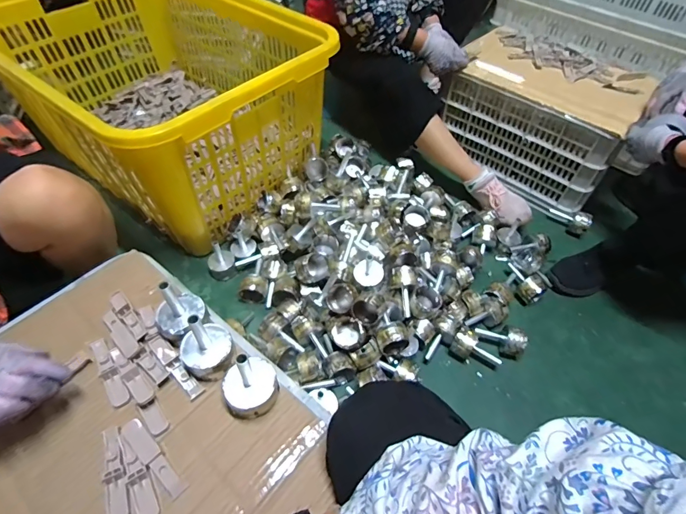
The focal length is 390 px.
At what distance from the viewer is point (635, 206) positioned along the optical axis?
3.675 ft

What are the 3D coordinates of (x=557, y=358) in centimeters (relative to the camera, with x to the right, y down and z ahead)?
(48.3, 22.8, 85.1)

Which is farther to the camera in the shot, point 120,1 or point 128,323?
point 120,1

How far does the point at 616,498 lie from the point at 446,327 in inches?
23.97

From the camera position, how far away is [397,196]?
1.001 metres

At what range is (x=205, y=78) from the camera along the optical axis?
1353mm

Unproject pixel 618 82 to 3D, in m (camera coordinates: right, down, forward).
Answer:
(0.745, -0.471, 1.020)

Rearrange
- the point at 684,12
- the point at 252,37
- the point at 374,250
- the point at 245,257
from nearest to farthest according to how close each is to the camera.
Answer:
1. the point at 374,250
2. the point at 245,257
3. the point at 252,37
4. the point at 684,12

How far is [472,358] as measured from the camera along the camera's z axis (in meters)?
0.846

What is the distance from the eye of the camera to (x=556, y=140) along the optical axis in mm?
997

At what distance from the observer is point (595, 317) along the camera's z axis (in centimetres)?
91.2

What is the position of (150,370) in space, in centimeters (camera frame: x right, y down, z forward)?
(-24.3, 14.4, 50.3)

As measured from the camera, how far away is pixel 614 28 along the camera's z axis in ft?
3.533

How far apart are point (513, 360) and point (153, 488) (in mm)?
715

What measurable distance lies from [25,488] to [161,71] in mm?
1344

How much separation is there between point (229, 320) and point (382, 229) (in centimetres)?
38.0

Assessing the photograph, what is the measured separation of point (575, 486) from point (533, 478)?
4.3 centimetres

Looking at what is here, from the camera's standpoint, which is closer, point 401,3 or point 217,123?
point 217,123

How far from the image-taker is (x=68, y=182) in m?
0.567

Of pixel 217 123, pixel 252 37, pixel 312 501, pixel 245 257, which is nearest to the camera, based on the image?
pixel 312 501

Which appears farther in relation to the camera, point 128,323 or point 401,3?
point 401,3

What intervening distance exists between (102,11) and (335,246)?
1055 millimetres

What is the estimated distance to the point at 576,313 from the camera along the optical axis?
0.919 meters
